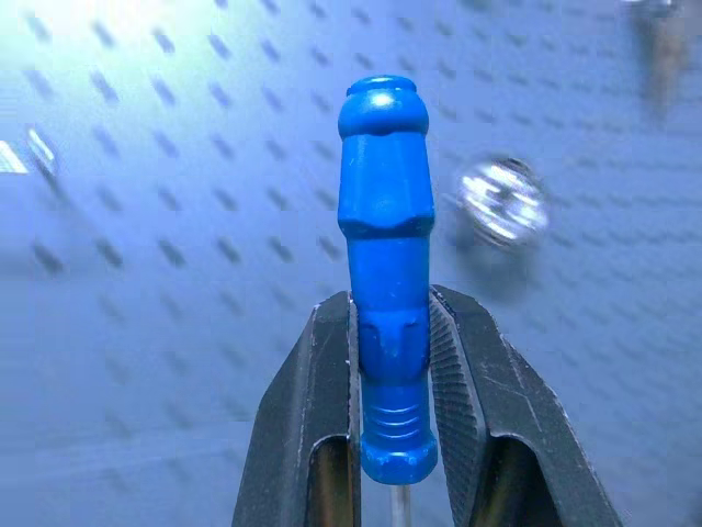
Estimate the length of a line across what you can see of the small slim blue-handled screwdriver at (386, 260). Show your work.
Actual size ≈ 9.0 cm
Edges: (384, 76), (389, 484)
Size in the image = √((389 - 384)² + (484 - 76)²) = 408 px
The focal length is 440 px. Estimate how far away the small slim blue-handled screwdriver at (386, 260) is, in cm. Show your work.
Distance = focal length · actual size / size in the image = 440 · 9.0 / 408 = 9.7 cm
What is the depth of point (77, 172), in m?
0.19
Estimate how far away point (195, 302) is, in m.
0.20
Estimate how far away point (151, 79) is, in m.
0.20
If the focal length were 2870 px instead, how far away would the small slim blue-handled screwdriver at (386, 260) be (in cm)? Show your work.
Distance = focal length · actual size / size in the image = 2870 · 9.0 / 408 = 63.3 cm
